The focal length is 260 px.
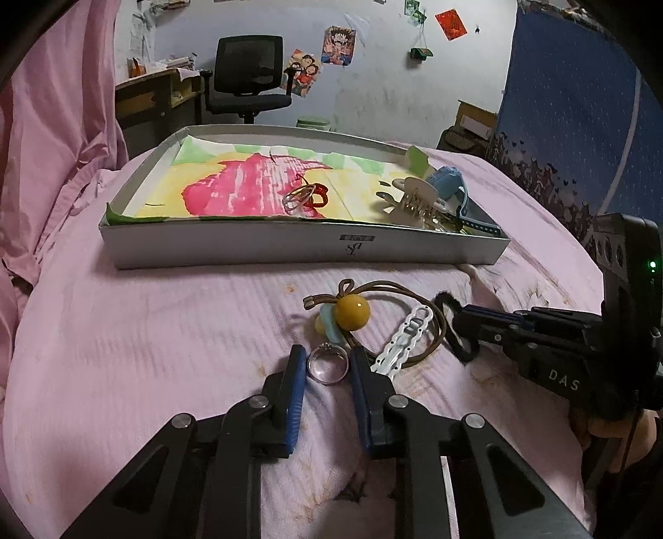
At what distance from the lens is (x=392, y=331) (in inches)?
5.12

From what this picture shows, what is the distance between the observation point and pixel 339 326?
0.396ft

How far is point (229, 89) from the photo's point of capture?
1.243m

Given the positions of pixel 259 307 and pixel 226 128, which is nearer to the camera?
pixel 259 307

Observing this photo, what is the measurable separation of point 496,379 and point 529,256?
222 millimetres

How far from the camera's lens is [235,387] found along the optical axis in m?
0.093

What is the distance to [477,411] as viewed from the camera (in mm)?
105

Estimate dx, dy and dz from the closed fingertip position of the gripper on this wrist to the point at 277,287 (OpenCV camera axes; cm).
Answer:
(-2.8, -3.6, 1.2)

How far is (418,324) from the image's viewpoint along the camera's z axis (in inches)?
5.25

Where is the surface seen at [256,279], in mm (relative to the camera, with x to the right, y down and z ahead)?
(-41, -5, 144)

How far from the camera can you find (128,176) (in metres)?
0.240

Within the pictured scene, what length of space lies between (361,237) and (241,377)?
108mm

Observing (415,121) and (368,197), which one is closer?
(368,197)

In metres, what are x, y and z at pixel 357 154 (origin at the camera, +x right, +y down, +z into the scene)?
(0.045, -0.206, 0.350)

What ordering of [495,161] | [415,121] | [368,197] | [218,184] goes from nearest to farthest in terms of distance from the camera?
[218,184], [368,197], [495,161], [415,121]

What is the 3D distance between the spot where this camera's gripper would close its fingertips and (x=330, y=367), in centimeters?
2.2

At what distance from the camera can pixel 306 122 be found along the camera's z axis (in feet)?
5.165

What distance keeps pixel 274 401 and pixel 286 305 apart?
6.3cm

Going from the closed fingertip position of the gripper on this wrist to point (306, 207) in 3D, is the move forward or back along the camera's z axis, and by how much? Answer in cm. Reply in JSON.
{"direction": "forward", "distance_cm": 8.4}

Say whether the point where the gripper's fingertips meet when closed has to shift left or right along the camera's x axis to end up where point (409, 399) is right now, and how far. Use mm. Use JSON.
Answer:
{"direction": "right", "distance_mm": 28}

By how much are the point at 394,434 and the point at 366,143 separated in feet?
1.281

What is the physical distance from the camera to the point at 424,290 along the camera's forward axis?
0.170m

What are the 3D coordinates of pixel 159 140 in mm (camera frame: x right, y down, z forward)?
(-595, -527, 642)

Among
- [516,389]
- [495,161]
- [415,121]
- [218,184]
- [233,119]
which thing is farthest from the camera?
[415,121]

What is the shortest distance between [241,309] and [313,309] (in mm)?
37

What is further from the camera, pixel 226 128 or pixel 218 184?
pixel 226 128

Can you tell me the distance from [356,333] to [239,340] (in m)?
0.057
